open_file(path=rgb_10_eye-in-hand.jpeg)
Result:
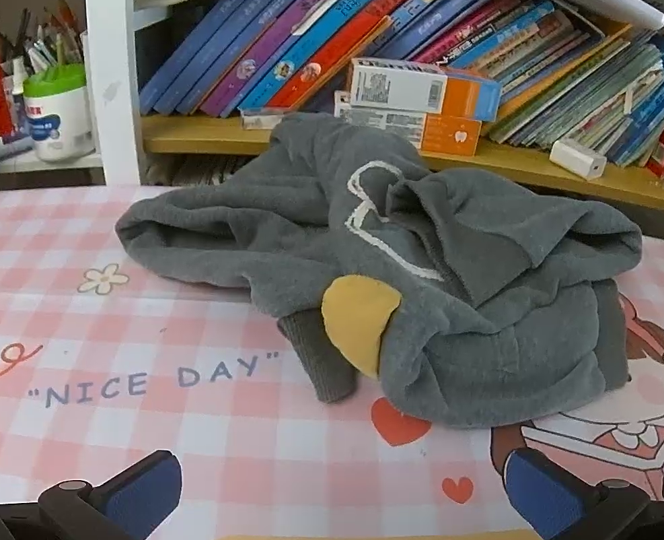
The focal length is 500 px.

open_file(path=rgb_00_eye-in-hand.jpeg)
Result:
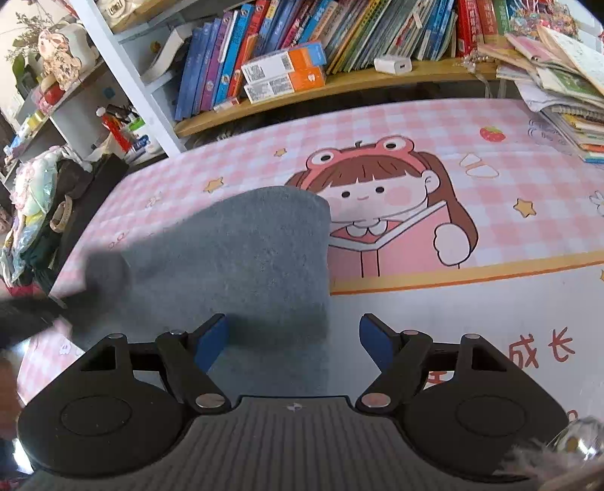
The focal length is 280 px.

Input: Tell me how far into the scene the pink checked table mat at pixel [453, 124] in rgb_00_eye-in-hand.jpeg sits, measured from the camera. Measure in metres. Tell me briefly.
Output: The depth is 0.312 meters.
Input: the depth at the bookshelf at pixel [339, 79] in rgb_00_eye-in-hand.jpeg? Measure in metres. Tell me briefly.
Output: Looks like 0.427 meters.
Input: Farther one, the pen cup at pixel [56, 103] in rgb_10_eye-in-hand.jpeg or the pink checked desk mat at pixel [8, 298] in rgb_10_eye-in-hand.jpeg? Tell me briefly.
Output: The pen cup is further away.
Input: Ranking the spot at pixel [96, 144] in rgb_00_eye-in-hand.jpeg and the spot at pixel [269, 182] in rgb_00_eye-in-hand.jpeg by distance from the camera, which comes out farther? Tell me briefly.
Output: It would be the spot at pixel [96, 144] in rgb_00_eye-in-hand.jpeg.
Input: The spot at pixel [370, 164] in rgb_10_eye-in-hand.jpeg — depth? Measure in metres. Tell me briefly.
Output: About 0.326 meters.
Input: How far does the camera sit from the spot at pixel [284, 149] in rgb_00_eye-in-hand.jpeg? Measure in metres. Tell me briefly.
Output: Depth: 0.398 meters.
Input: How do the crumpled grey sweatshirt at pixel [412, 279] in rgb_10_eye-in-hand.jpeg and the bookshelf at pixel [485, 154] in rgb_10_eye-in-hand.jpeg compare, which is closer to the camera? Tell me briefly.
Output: The closer one is the crumpled grey sweatshirt.
